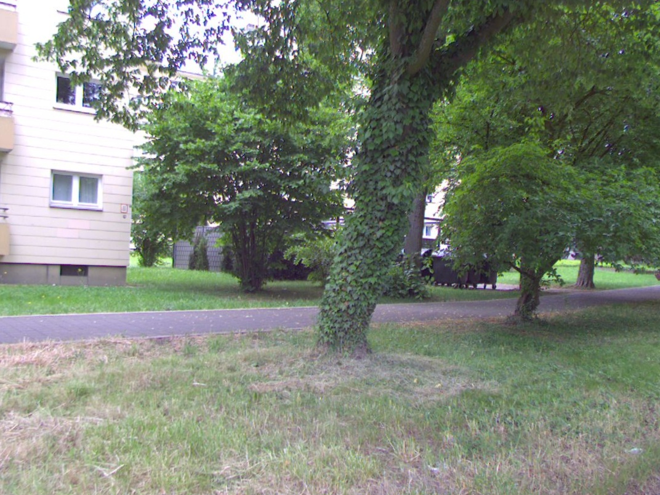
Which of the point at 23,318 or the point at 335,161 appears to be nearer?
the point at 335,161

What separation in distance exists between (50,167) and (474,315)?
1166cm

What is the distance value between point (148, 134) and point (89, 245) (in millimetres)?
3718

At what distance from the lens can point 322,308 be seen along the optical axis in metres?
6.65

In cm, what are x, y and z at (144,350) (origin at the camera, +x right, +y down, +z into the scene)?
(-231, 123, 739)

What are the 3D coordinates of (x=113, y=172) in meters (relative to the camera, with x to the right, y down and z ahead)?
(-6.29, -2.09, 17.19)

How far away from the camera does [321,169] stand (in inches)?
250

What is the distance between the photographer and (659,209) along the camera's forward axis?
8937mm

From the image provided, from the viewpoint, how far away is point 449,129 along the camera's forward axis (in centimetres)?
1185

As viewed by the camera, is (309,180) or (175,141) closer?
(309,180)

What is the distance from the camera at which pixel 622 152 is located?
39.0ft

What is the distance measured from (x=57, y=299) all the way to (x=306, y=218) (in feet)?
28.6

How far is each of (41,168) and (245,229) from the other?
22.8ft

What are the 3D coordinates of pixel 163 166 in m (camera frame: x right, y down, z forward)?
(-4.32, -2.03, 15.51)

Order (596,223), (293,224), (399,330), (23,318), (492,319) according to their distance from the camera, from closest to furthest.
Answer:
(596,223)
(23,318)
(399,330)
(492,319)
(293,224)

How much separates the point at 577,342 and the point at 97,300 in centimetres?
875

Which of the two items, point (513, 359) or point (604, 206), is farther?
point (604, 206)

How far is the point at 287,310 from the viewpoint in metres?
11.8

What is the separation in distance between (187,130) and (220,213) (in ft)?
7.35

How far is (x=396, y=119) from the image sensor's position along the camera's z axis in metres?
5.80

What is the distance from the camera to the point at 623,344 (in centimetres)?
965

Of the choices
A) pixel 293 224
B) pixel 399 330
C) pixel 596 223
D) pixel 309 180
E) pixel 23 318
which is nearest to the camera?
pixel 309 180

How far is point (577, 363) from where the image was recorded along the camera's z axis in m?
7.65
